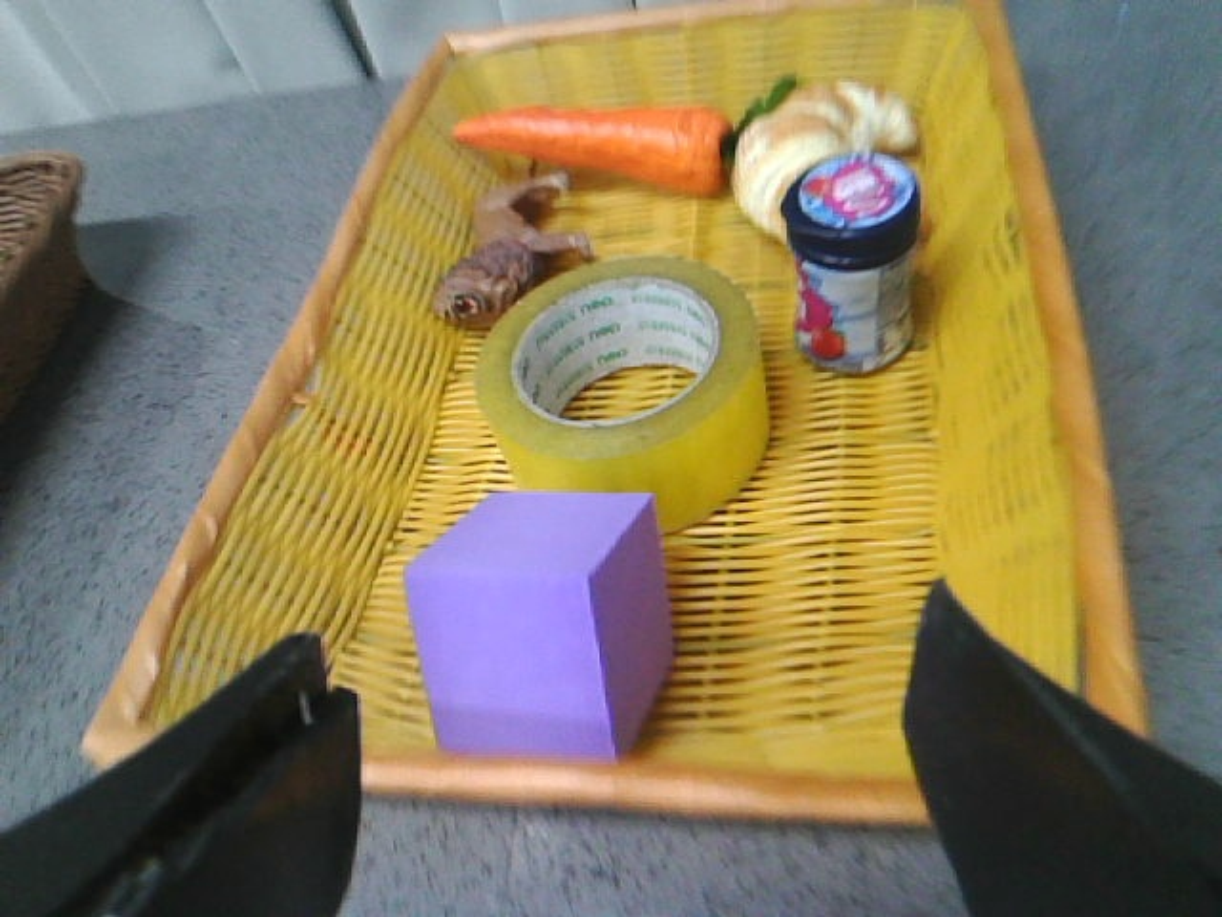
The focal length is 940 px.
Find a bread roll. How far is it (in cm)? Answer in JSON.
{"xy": [821, 128], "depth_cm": 41.3}
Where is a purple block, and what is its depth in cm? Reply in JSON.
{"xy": [545, 619], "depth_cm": 25.5}
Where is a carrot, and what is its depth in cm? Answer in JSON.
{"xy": [596, 140], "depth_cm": 46.2}
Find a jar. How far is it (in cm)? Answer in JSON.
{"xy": [854, 260], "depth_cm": 33.8}
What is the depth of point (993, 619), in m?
0.286
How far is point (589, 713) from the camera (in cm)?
25.3
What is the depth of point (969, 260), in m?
0.376
